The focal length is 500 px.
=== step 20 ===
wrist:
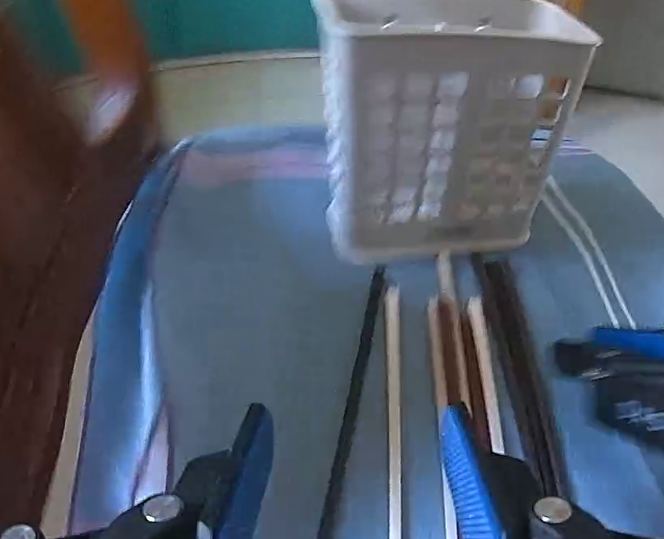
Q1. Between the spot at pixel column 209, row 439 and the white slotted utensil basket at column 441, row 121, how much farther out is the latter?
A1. About 0.031 m further away.

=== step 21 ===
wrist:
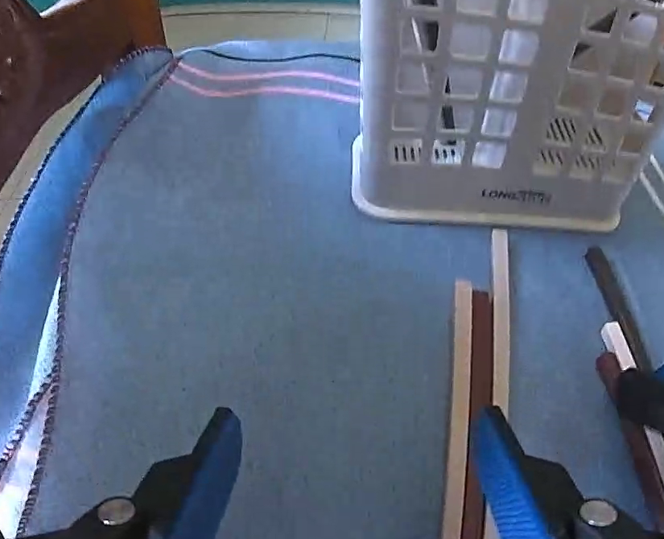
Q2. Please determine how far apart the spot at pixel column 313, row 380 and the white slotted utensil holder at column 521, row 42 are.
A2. Roughly 0.138 m.

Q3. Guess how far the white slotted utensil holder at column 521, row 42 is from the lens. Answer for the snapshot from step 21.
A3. About 0.148 m.

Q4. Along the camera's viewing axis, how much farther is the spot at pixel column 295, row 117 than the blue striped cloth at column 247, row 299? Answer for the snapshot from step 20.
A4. I'd say 0.984 m.

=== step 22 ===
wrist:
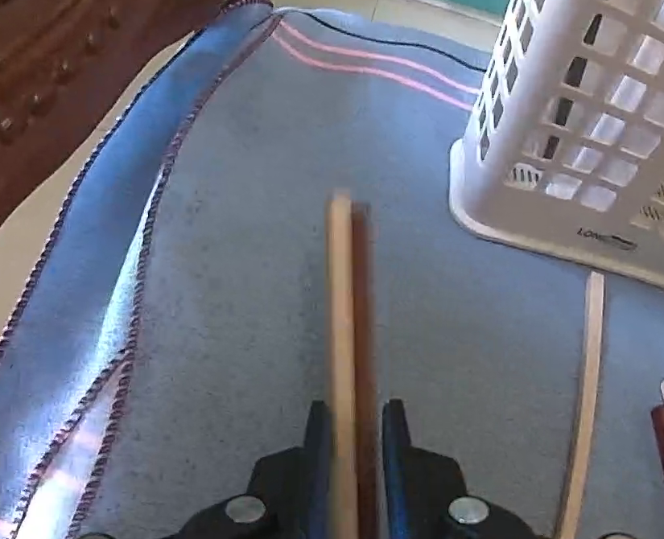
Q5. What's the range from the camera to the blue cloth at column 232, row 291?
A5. Roughly 0.165 m from the viewpoint.

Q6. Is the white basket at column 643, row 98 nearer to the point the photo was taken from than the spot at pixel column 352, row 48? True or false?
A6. true

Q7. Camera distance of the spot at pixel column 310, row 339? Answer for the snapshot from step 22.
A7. Somewhere near 0.164 m.

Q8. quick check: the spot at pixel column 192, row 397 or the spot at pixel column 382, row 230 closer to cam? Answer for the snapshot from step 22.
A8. The spot at pixel column 192, row 397 is closer.

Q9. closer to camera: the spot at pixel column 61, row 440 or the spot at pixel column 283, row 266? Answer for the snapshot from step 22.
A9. The spot at pixel column 61, row 440 is nearer the lens.

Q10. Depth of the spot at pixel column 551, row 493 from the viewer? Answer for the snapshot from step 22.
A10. The spot at pixel column 551, row 493 sits about 0.145 m away.

